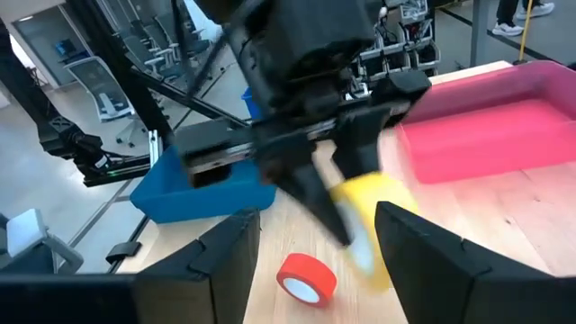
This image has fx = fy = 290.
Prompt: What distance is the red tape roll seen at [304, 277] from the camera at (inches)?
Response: 11.4 inches

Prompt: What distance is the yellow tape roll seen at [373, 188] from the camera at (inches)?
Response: 6.2 inches

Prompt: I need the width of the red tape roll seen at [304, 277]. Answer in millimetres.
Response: 60 millimetres

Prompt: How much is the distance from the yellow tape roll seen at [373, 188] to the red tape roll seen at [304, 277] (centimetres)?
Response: 16.8 centimetres

